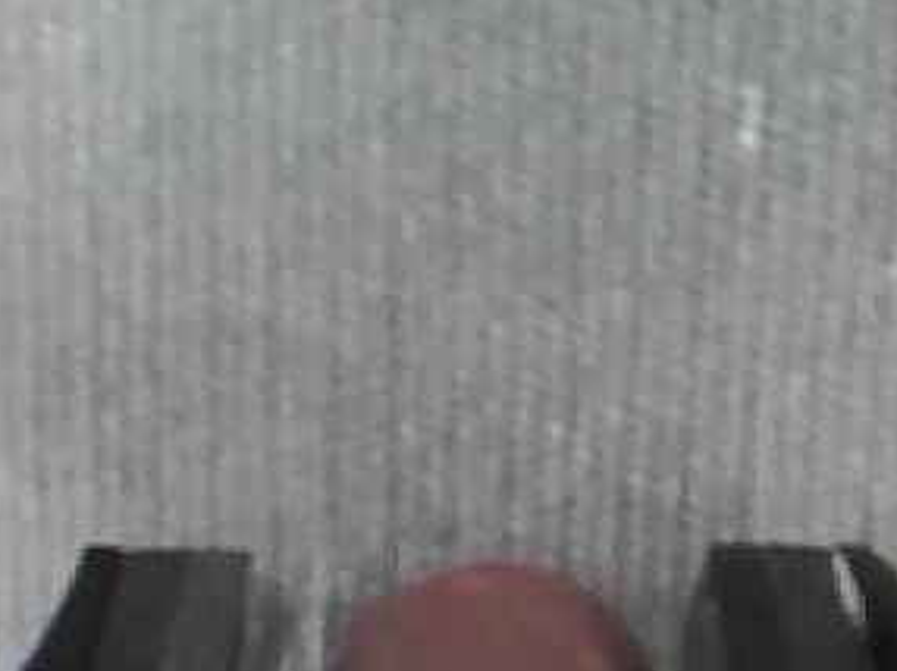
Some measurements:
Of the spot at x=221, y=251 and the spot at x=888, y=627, the spot at x=221, y=251 is lower.
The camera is 12.2 centimeters above the floor.
